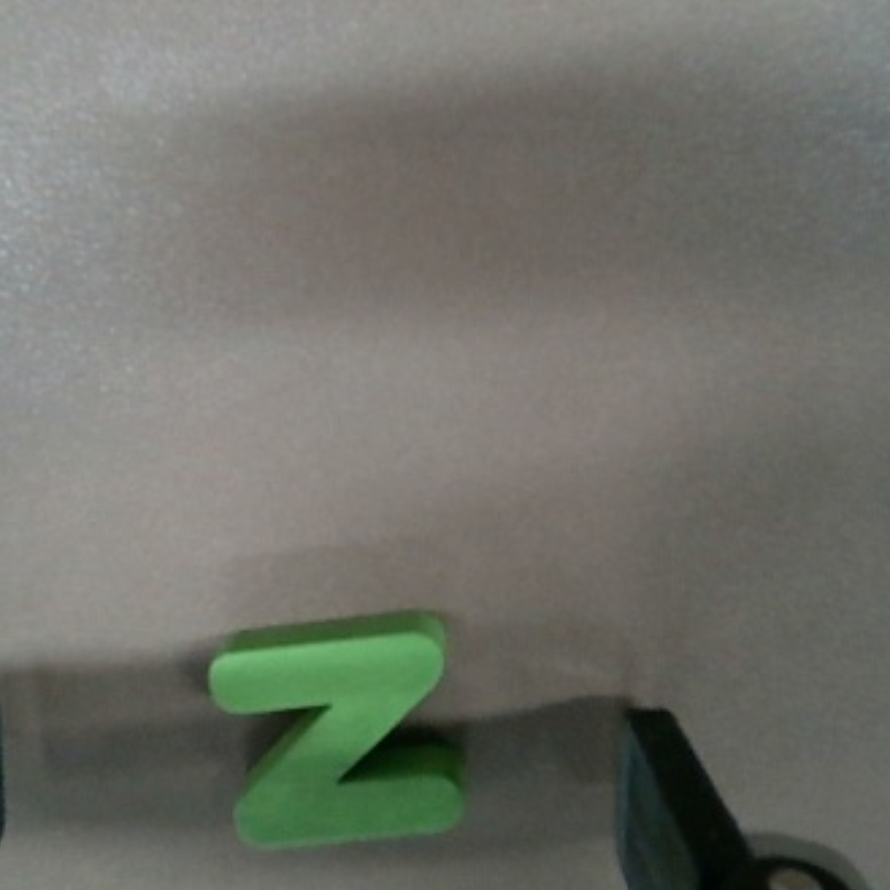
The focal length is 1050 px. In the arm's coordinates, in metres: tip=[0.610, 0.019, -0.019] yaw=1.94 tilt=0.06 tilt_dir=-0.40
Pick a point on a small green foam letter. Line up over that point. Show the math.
Small green foam letter: at (328, 788)
Where the gripper would land: (310, 757)
Offset right in the picture ≈ 0.005 m
Offset up in the picture ≈ 0.007 m (measured parallel to the ground, though from here the point appears below the landing spot)
Picture right, in the arm's axes = (cos(yaw), sin(yaw)) = (cos(1.94), sin(1.94)) = (-0.361, 0.933)
Picture up, in the arm's axes = (-sin(yaw), cos(yaw)) = (-0.933, -0.361)
Move = offset right × picture right + offset up × picture up = 0.005 × (-0.361, 0.933) + 0.007 × (-0.933, -0.361) = (-0.008, 0.002) m
Goal = tip + move = (0.610, 0.019) + (-0.008, 0.002) = (0.602, 0.021) m
Length of the move = √((-0.008)² + 0.002²) = 0.008 m
Already lined up (within 0.02 m)? 0.008 < 0.02, so yes
